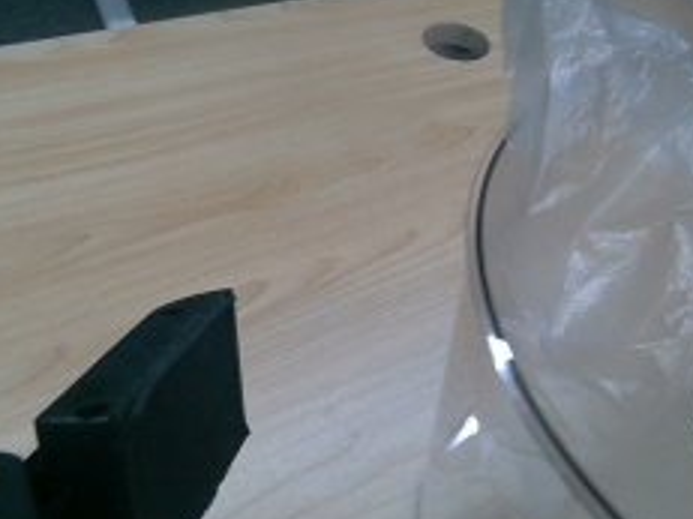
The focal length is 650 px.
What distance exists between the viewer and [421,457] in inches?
10.45

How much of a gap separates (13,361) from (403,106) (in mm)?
262

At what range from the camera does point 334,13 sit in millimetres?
485

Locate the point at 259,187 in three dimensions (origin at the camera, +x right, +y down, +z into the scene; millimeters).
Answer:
(-46, -39, 364)

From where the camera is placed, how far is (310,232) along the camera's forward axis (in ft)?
1.129

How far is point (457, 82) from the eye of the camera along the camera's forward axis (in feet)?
1.449

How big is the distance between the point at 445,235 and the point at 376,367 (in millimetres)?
91

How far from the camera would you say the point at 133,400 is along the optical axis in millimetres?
70

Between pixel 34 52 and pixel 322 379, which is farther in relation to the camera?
pixel 34 52

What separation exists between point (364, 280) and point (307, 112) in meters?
0.135

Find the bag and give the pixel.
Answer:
[673,127]

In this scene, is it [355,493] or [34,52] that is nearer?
[355,493]

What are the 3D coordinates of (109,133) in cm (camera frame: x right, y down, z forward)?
(-13.2, -7.1, 38.5)

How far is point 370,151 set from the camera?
1.275ft

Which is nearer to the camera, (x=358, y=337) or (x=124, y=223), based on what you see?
(x=358, y=337)

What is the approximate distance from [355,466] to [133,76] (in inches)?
11.25

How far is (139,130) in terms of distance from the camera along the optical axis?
0.388 m

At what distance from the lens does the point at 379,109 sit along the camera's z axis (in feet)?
1.366
